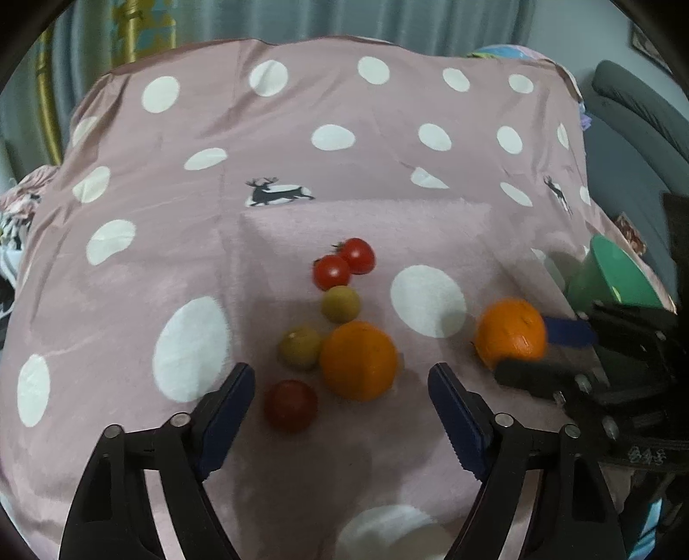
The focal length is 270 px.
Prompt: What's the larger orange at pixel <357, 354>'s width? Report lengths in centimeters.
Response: 4.3

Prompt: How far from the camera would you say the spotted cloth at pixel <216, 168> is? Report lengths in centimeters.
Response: 30.7

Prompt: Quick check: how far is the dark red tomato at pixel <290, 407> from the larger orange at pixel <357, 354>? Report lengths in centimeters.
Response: 4.5

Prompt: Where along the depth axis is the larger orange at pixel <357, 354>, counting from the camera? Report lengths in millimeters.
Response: 135

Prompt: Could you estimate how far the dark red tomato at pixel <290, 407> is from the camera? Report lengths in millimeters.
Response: 129

